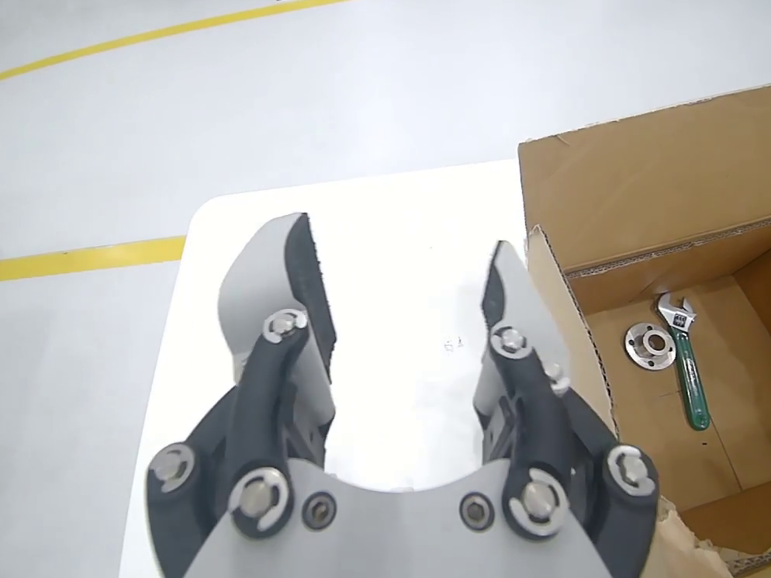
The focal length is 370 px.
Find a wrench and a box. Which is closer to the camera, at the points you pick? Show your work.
Wrench: at (679, 319), depth ≈ 43.4 cm
Box: at (710, 202), depth ≈ 31.0 cm
Depths: 31.0 < 43.4
Answer: box
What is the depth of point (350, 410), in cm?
44.5
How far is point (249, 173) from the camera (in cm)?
143.6
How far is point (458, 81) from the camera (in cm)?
155.3
